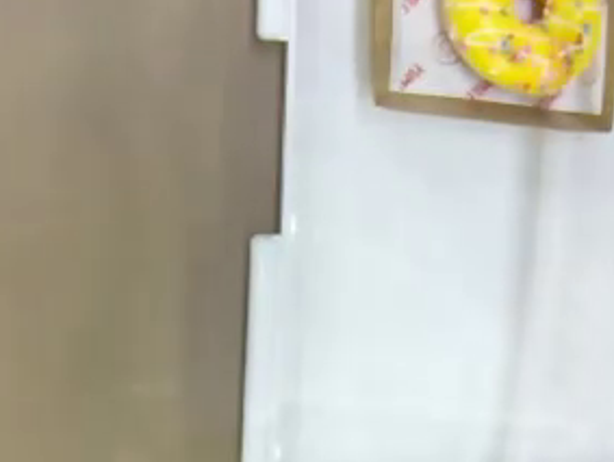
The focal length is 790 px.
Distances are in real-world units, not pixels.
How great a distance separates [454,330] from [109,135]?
8.65 inches

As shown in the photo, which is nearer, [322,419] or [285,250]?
[285,250]

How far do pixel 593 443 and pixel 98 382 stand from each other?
0.317 meters

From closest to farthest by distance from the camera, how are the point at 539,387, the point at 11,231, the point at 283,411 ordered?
1. the point at 11,231
2. the point at 283,411
3. the point at 539,387

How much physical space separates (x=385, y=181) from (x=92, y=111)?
0.519ft

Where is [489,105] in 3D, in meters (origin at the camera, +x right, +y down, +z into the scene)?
(0.100, -0.070, 0.422)

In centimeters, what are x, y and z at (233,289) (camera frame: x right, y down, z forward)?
(-4.0, 3.1, 42.4)

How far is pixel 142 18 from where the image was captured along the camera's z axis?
0.392m

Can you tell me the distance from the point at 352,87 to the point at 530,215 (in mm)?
127

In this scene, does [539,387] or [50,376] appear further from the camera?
[539,387]

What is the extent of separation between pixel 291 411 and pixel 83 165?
0.175 metres

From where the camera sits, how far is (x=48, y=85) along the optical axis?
1.270 feet

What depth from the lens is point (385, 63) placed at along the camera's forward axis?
0.412 meters

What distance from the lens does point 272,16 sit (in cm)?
38.0

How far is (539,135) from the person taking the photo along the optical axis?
44.0 centimetres

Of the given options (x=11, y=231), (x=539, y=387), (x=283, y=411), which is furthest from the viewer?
(x=539, y=387)

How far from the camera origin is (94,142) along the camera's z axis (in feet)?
1.301

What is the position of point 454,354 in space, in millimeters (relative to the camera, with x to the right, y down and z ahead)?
(87, 70, 449)

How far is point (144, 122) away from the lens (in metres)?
0.400

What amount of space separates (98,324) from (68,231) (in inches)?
2.10

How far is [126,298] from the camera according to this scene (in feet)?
1.352

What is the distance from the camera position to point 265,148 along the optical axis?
416 millimetres
